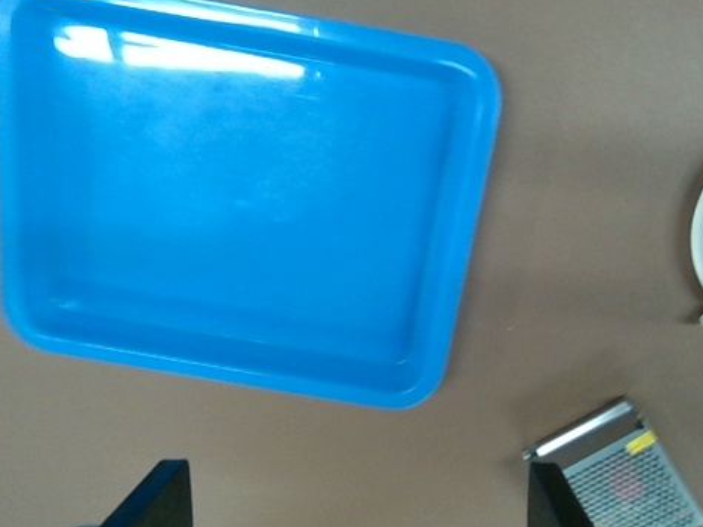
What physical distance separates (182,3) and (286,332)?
24.0 cm

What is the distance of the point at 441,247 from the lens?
1.346 feet

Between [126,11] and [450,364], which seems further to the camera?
[450,364]

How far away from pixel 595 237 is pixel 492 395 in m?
0.151

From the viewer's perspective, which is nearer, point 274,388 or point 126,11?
point 126,11

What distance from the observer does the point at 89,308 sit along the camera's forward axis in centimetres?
46.7

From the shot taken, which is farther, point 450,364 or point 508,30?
point 450,364

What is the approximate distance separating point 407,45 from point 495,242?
0.154m

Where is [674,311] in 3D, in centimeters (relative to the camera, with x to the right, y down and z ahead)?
(25.1, 3.7, 42.7)

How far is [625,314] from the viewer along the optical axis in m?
0.431

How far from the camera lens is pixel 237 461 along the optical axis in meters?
0.499

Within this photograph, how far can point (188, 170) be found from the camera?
429 millimetres

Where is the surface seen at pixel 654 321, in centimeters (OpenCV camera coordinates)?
(23.8, 4.6, 43.0)

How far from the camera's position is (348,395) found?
0.437 meters

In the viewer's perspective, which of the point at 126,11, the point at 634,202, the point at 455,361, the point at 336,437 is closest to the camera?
the point at 126,11

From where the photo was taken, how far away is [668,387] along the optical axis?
44.5 cm

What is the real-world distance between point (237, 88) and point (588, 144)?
250 mm

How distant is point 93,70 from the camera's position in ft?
1.361

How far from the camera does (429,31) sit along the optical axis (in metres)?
0.388

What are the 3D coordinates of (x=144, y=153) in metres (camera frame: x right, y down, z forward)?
(-0.149, -0.080, 0.428)

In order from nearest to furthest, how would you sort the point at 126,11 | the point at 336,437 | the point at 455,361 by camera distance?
the point at 126,11
the point at 455,361
the point at 336,437

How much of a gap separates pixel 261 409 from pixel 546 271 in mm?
257

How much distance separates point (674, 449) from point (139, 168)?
0.484m
